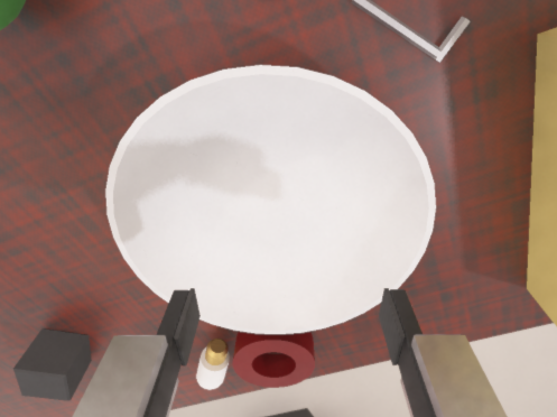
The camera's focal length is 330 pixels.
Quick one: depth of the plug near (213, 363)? 24.6 cm
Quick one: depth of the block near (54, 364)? 23.7 cm
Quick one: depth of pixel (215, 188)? 18.0 cm
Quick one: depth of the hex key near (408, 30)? 13.5 cm
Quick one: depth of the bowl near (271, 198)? 18.3 cm
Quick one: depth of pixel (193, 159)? 16.7 cm
